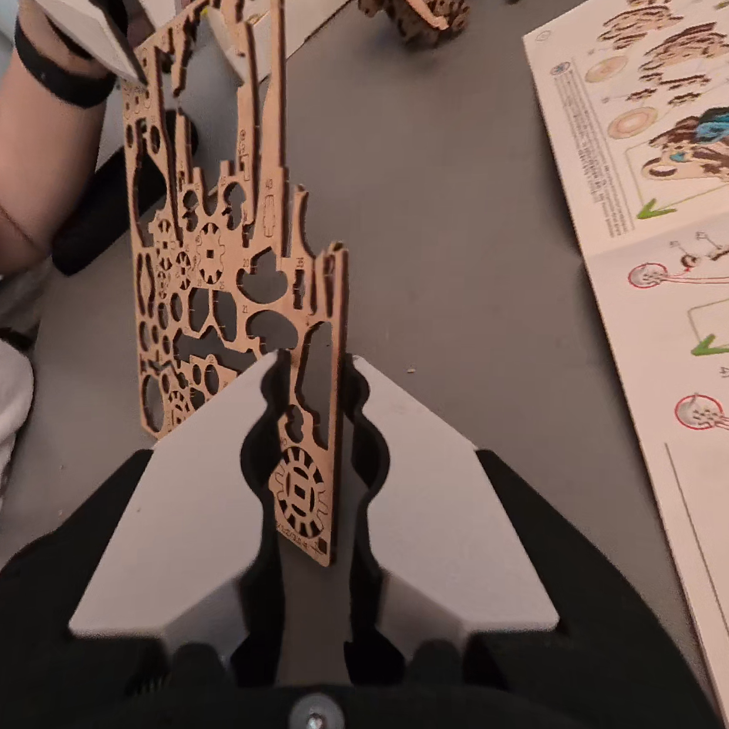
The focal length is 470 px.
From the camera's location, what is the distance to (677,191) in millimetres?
169

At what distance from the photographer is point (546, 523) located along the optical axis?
0.262ft

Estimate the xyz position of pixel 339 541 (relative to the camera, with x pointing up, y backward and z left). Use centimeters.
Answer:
(-6.5, -16.7, 1.0)

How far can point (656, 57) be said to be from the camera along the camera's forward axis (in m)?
0.204

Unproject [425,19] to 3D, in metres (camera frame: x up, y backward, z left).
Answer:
(0.180, -0.268, -0.029)

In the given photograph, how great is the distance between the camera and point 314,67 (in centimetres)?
37.2

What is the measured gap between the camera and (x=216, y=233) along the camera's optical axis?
0.177m

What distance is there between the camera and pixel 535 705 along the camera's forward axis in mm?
51

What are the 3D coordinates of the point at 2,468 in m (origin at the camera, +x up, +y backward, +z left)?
(-0.075, -0.307, 0.257)

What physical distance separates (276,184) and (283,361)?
0.199ft

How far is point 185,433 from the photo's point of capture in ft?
0.311

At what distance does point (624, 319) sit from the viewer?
15.6cm

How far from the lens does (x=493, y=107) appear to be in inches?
9.62

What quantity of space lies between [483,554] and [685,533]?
8.1cm

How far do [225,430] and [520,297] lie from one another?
0.127 meters
